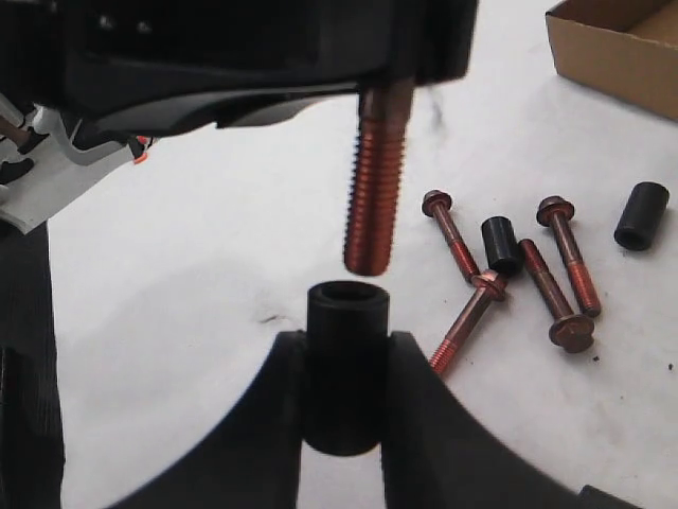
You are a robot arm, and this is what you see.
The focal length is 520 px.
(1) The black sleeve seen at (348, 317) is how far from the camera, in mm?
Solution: Around 107 mm.
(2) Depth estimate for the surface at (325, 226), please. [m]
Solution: Around 0.390 m.
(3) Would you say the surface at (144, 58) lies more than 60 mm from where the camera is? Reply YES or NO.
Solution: YES.
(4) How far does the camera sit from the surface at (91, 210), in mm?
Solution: Around 589 mm.
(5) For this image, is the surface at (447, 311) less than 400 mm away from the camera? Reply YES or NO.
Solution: YES.
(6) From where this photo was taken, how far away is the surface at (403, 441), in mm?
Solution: Around 97 mm.
